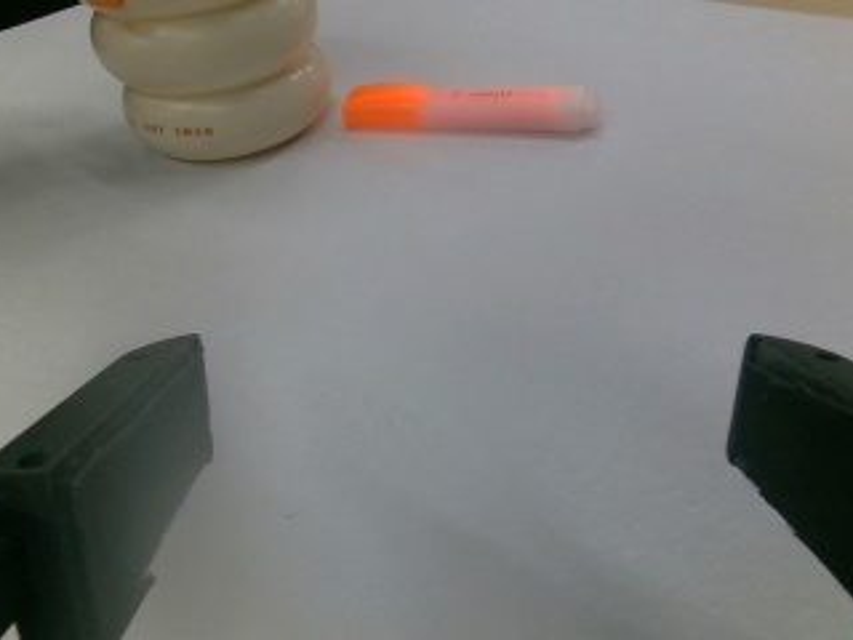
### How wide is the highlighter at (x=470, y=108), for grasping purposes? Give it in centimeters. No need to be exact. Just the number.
2

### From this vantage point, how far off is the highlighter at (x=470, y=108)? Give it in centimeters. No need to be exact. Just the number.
27

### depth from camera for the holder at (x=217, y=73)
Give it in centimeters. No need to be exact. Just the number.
24

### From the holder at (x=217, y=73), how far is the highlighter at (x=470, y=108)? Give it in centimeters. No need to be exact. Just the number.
11

